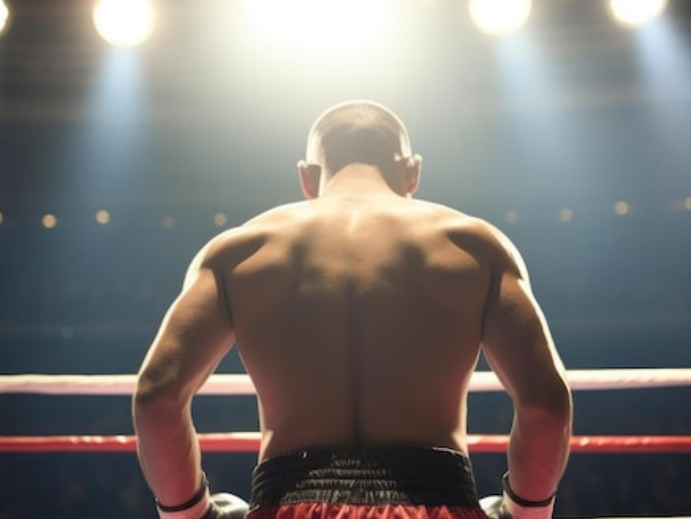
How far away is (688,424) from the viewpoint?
18.7ft

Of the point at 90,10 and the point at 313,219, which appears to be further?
the point at 90,10

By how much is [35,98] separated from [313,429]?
4178 mm

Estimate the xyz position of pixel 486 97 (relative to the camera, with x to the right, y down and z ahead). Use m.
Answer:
(0.84, -0.97, 4.67)

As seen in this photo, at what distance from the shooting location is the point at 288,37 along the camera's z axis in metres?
4.04

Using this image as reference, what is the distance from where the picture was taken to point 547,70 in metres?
4.54

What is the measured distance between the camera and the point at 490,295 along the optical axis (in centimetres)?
121

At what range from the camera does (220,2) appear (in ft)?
12.0

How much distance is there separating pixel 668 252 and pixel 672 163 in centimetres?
143

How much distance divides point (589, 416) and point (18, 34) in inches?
181

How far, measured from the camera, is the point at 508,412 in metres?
5.96

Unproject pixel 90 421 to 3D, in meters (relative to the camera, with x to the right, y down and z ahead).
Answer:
(-1.96, 1.25, 5.96)

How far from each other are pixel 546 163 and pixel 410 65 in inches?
54.0

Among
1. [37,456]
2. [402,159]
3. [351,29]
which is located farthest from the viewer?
[37,456]

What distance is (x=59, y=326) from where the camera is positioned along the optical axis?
6.32 m

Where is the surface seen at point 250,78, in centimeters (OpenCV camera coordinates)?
(-54, -103, 441)

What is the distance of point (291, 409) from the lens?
1163 millimetres

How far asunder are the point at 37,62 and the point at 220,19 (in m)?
1.16

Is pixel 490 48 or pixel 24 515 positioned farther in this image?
pixel 24 515

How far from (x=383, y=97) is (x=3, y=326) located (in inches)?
148

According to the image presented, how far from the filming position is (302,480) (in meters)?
1.11

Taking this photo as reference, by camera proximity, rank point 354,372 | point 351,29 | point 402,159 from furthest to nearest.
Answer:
point 351,29, point 402,159, point 354,372
